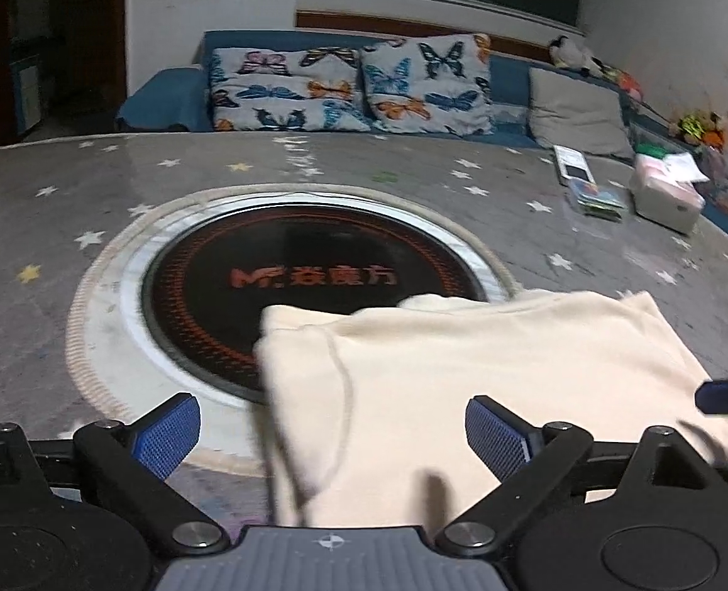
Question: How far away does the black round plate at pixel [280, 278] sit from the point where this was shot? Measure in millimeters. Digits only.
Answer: 313

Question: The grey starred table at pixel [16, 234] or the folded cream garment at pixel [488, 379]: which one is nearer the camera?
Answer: folded cream garment

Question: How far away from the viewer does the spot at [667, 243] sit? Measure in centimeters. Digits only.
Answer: 45.1

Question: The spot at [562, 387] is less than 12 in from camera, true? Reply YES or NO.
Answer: YES

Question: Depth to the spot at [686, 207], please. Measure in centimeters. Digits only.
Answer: 46.6

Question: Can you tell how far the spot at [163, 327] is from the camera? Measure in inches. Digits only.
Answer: 10.1

